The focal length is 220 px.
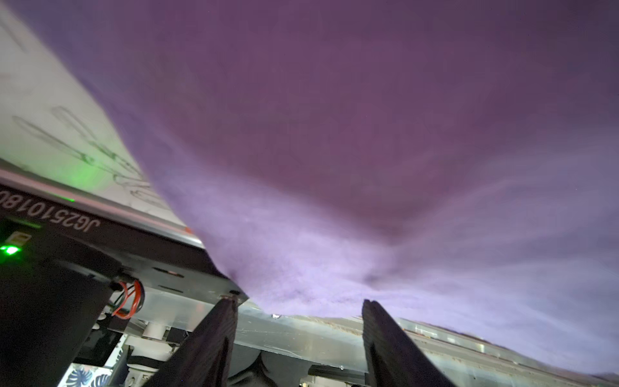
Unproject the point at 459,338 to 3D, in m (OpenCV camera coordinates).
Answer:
(0.116, 0.101, 0.157)

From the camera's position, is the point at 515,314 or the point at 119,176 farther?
the point at 515,314

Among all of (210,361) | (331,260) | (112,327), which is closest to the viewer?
(210,361)

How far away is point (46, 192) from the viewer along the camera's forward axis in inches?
3.48

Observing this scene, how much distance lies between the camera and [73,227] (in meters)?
0.092

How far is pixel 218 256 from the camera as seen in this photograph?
99 millimetres

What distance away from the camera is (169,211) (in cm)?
8.5

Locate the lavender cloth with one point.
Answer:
(334, 133)

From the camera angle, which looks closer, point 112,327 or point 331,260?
point 331,260

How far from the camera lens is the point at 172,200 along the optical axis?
7.7cm

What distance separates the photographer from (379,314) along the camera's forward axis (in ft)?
0.270

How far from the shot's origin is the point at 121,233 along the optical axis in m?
0.097

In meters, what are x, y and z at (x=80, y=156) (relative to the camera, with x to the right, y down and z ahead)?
(-0.070, -0.010, 0.069)

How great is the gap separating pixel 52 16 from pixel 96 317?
0.136 meters

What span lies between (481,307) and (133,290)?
168mm

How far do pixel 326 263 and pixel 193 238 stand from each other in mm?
61

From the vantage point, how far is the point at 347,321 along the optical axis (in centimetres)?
17.0

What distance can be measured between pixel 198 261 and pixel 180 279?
0.059ft
